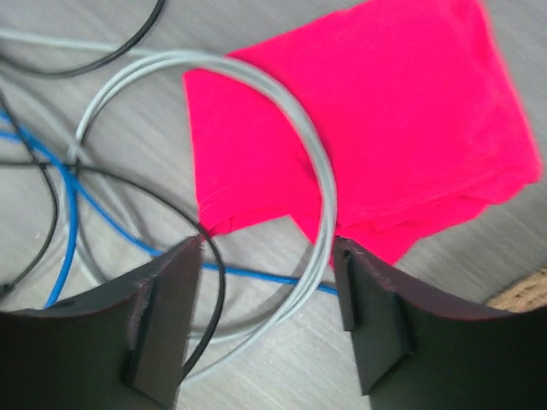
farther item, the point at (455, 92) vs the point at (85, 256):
the point at (85, 256)
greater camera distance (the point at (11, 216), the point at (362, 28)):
the point at (11, 216)
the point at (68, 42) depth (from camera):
32.0 cm
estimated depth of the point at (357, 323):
11.5 cm
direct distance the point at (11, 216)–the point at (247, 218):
24.1 cm
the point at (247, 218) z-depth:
31.8 cm
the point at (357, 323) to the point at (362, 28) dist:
25.9 cm
